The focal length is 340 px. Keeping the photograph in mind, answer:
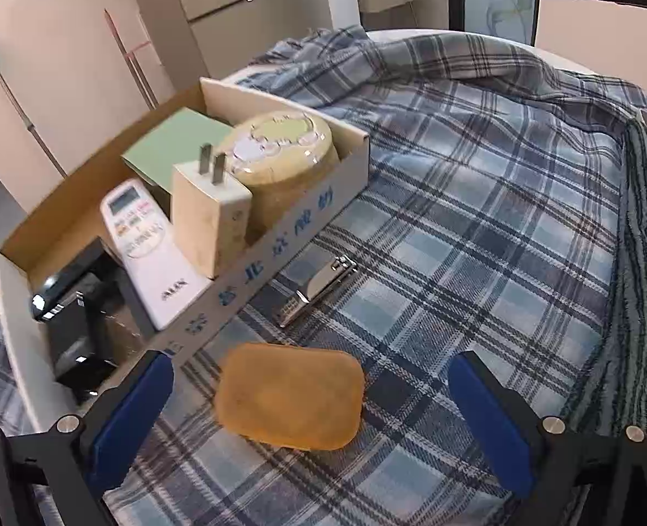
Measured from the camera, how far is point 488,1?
5.375 ft

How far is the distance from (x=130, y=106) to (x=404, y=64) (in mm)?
1482

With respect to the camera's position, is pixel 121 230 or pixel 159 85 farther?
pixel 159 85

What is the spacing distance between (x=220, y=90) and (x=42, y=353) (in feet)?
0.799

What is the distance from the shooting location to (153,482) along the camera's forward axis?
0.123 metres

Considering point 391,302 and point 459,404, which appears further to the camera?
point 391,302

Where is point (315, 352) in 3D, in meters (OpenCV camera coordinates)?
(-0.003, 0.037, 0.136)

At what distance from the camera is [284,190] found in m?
0.166

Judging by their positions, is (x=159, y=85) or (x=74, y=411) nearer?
(x=74, y=411)

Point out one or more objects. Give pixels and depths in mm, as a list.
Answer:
- orange soap-like block (290, 394): 127 mm
- cardboard box (343, 173): 180 mm
- round yellow tin (280, 161): 165 mm
- plaid cloth (474, 226): 183 mm
- metal nail clipper (317, 290): 172 mm

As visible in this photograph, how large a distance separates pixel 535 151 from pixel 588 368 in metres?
0.170

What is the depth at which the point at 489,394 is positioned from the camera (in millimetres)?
80

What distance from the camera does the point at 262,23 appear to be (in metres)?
1.069

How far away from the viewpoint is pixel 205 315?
0.149 metres

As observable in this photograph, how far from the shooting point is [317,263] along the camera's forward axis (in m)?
0.184

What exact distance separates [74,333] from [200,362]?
68mm

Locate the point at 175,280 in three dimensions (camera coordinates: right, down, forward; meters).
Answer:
(-0.080, 0.010, 0.170)

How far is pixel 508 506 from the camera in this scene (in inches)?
3.53
